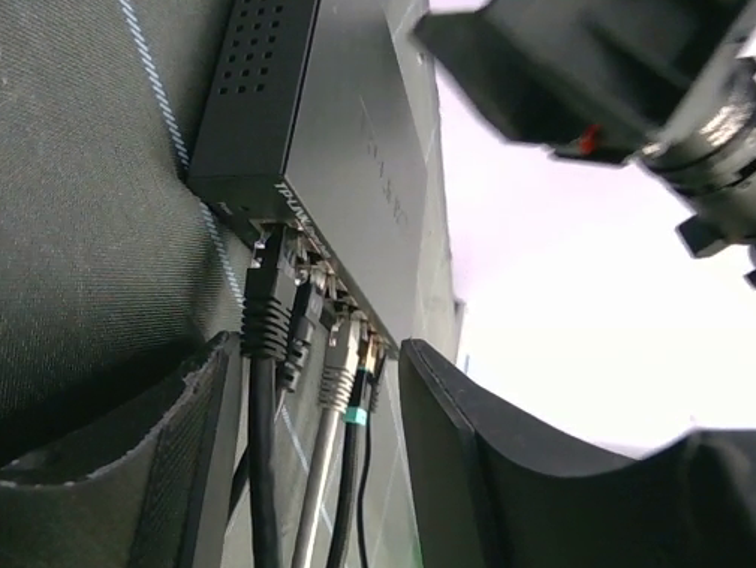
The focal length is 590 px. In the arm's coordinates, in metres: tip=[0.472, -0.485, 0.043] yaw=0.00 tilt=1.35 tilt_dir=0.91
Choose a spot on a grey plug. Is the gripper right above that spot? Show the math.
Grey plug: at (337, 358)
Spot straight below the gripper: (291, 342)
Offset right in the picture ≈ 0.059 m
Offset up in the picture ≈ -0.013 m
Picture right, in the arm's axes = (cos(yaw), sin(yaw)) = (cos(0.00), sin(0.00)) = (1.000, 0.000)
Picture up, in the arm's axes = (-sin(yaw), cos(yaw)) = (0.000, 1.000)
Move = offset right * picture right + offset up * picture up = 0.059 * (1.000, 0.000) + (-0.013) * (0.000, 1.000) = (0.059, -0.013) m
New position = tip + move = (0.472, -0.485) + (0.059, -0.013) = (0.531, -0.498) m
Distance to move = sqrt(0.059^2 + (-0.013)^2) = 0.060 m
Lined up (within 0.02 m)? 0.060 >= 0.02, so no
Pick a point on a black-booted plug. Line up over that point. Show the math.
Black-booted plug: at (268, 306)
Spot straight below the gripper: (291, 342)
Offset right in the picture ≈ -0.008 m
Offset up in the picture ≈ 0.009 m
Picture right, in the arm's axes = (cos(yaw), sin(yaw)) = (cos(0.00), sin(0.00)) = (1.000, 0.000)
Picture up, in the arm's axes = (-sin(yaw), cos(yaw)) = (0.000, 1.000)
Move = offset right * picture right + offset up * picture up = -0.008 * (1.000, 0.000) + 0.009 * (0.000, 1.000) = (-0.008, 0.009) m
New position = tip + move = (0.472, -0.485) + (-0.008, 0.009) = (0.464, -0.476) m
Distance to move = sqrt((-0.008)^2 + 0.009^2) = 0.012 m
Lined up before the move (within 0.02 m)? 0.012 < 0.02, so yes
